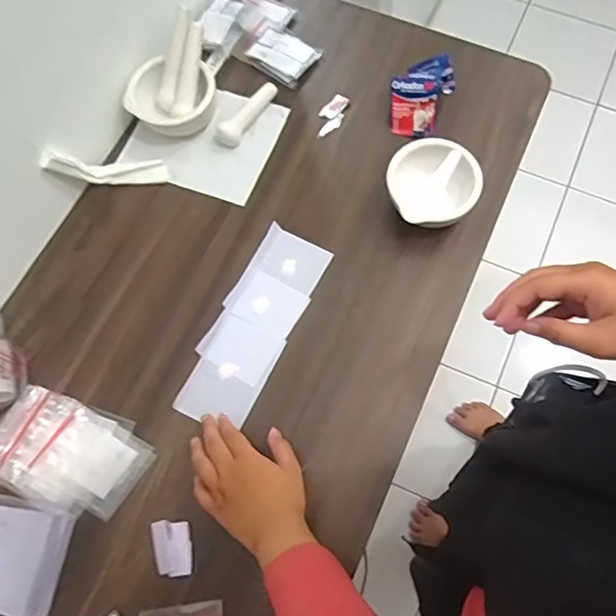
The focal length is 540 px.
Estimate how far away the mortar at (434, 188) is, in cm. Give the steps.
Edge pixels: (385, 182), (483, 182)
Real size ≈ 10.7 cm
Size in the image = 483 − 385 = 98 px
Distance from the camera = focal length × real size / size in the image = 540 × 10.7 / 98 = 59.0 cm
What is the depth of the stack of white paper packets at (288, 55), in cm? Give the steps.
Edge pixels: (256, 39), (308, 71)
Real size ≈ 7.6 cm
Size in the image = √((308 − 256)² + (71 − 39)²) = 61 px
Distance from the camera = focal length × real size / size in the image = 540 × 7.6 / 61 = 67.3 cm
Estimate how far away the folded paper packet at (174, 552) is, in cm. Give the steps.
Edge pixels: (170, 521), (170, 578)
Real size ≈ 5.1 cm
Size in the image = 578 − 521 = 57 px
Distance from the camera = focal length × real size / size in the image = 540 × 5.1 / 57 = 48.3 cm
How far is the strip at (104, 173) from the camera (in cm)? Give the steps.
Edge pixels: (39, 163), (169, 176)
Real size ≈ 14.5 cm
Size in the image = √((169 − 39)² + (176 − 163)²) = 131 px
Distance from the camera = focal length × real size / size in the image = 540 × 14.5 / 131 = 59.8 cm
